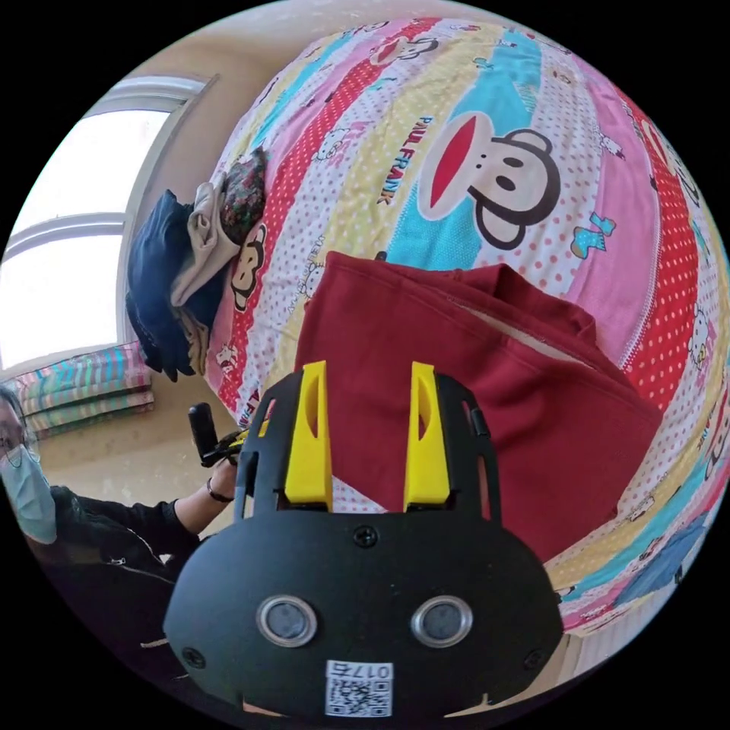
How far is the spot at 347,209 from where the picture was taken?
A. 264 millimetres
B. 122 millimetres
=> A. 264 millimetres
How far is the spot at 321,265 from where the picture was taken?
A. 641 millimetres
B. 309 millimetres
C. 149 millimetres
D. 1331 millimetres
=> B. 309 millimetres
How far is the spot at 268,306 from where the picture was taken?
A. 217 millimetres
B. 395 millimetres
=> B. 395 millimetres
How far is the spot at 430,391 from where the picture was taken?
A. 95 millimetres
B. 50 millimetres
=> A. 95 millimetres
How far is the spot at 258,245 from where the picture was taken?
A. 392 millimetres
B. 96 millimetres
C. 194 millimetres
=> A. 392 millimetres
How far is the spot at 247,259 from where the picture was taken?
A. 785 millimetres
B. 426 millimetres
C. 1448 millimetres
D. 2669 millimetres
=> B. 426 millimetres
